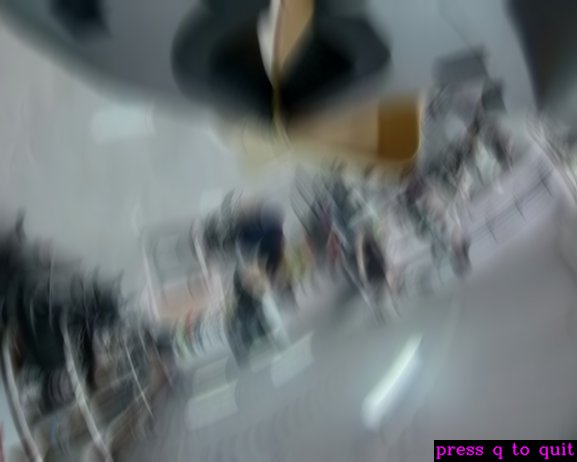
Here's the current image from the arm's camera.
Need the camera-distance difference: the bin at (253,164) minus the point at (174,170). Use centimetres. -40 centimeters
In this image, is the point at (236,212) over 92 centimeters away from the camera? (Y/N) Y
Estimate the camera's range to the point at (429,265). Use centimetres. 229 centimeters
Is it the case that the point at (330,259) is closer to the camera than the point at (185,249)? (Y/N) N
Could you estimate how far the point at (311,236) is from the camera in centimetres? 174 centimeters
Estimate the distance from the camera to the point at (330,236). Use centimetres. 143 centimeters
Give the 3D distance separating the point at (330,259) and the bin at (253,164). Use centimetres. 256 centimeters
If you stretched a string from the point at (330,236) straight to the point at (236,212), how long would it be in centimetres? 91 centimeters
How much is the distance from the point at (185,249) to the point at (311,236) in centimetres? 137 centimeters
